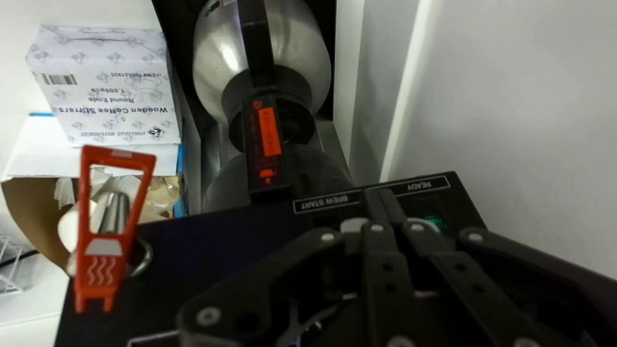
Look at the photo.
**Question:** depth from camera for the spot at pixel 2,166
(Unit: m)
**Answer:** About 0.597 metres.

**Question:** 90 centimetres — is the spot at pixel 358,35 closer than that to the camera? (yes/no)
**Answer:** yes

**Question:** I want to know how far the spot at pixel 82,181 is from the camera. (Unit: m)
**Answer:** It's roughly 0.137 metres from the lens.

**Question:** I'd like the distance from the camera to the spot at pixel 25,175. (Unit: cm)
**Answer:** I'd say 47.1 centimetres.

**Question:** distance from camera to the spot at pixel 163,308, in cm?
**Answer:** Approximately 16.6 centimetres.

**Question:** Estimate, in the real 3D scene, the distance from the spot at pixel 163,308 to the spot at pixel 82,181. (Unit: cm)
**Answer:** Around 6.9 centimetres, point to point.

